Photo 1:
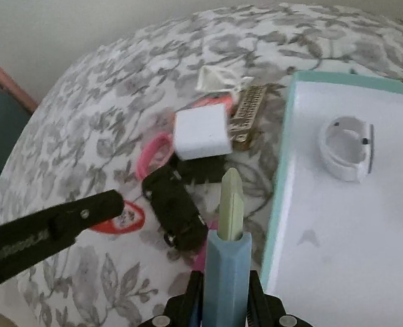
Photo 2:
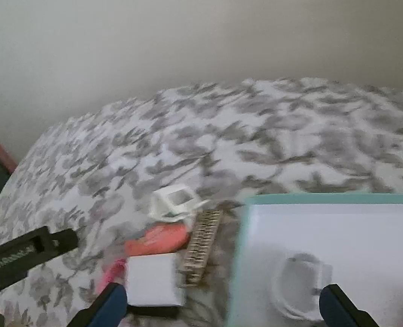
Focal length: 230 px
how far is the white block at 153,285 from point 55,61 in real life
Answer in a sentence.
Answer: They're about 0.759 m apart.
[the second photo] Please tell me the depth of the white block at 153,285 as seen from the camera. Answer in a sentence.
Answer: The depth is 0.156 m.
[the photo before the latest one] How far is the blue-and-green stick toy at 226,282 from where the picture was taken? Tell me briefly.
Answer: Maybe 0.088 m.
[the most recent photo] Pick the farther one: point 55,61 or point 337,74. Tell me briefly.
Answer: Point 55,61, I'd say.
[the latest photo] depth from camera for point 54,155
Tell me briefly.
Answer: Close to 0.545 m.
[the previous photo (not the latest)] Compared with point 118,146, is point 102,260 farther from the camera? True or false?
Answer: False.
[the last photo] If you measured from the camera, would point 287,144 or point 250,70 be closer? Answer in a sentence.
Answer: Point 287,144 is nearer.
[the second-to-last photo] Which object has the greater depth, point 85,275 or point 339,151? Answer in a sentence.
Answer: Point 85,275 is farther.
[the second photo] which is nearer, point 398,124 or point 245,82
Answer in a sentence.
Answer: Point 398,124 is closest.
